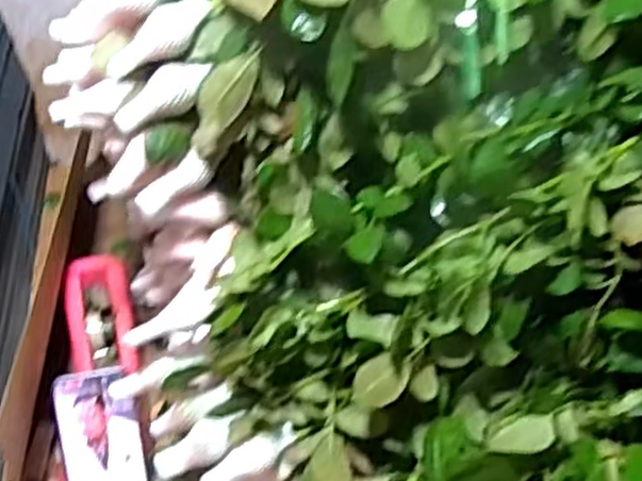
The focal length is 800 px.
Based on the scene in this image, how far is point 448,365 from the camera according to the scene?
2.062 ft

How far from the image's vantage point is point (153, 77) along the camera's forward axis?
1.920 feet

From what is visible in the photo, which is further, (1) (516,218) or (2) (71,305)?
(2) (71,305)

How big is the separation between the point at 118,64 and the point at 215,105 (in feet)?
0.291

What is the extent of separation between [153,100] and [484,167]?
247mm

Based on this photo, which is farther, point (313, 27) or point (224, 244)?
point (224, 244)

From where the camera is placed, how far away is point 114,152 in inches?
24.08

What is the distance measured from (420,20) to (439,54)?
0.104ft

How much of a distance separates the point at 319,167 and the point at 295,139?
3.6 cm

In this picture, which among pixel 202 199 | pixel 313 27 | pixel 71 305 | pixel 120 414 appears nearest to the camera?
pixel 313 27

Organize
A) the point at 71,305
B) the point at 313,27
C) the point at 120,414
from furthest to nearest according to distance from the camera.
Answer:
the point at 71,305, the point at 120,414, the point at 313,27

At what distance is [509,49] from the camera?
616mm

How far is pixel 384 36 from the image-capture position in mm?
593

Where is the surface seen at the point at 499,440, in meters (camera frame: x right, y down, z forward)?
(0.125, 0.144, 0.598)

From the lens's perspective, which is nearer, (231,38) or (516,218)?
(231,38)

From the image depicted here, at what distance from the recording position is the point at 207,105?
0.554 metres

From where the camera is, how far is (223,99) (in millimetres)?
562

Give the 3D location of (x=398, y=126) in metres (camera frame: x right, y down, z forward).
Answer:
(0.058, -0.090, 0.646)

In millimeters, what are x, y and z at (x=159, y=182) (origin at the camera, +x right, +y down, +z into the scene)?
(-125, -45, 603)

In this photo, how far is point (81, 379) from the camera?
2.318 ft

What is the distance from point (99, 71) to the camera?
587mm

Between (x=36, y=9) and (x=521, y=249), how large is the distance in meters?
0.668

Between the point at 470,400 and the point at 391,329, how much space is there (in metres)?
0.089
